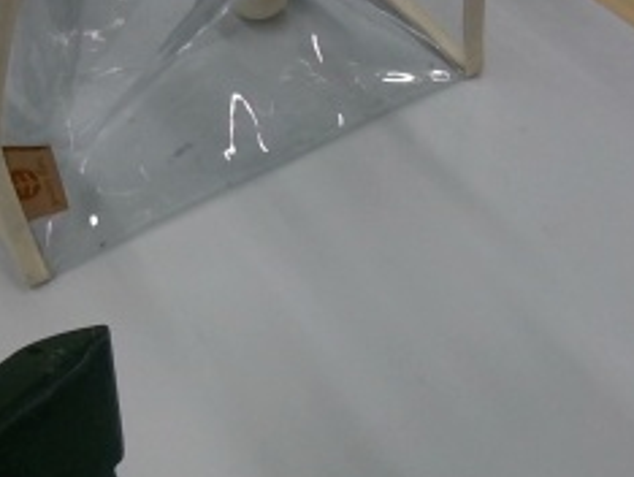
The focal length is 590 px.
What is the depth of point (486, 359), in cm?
23.4
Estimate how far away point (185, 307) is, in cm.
24.7
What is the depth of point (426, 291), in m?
0.25
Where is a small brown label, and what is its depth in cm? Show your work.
Position in the image: (36, 182)
Endpoints: (26, 146), (47, 216)
Size in pixels = √((47 − 26)² + (216 − 146)²) = 73 px
Actual size ≈ 2.9 cm
Depth = focal length × actual size / size in pixels = 590 × 2.9 / 73 = 23.4 cm
